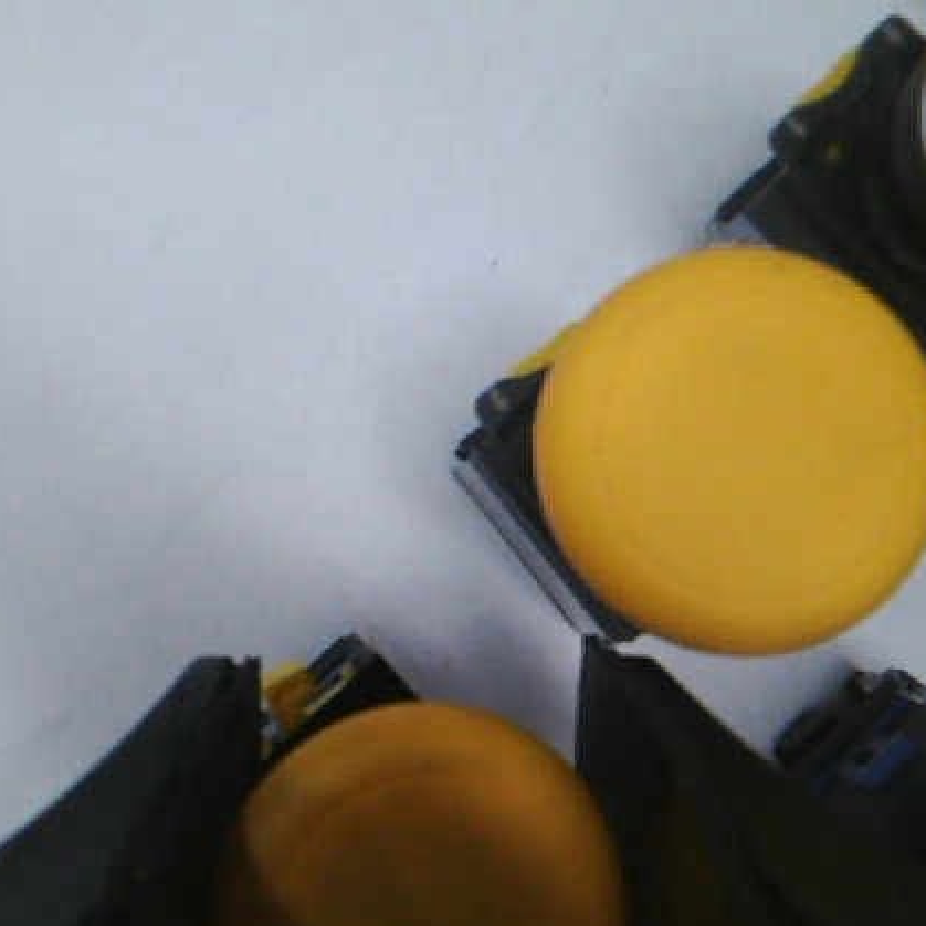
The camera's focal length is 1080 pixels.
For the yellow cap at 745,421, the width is 37 mm.
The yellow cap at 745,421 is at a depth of 99 mm.
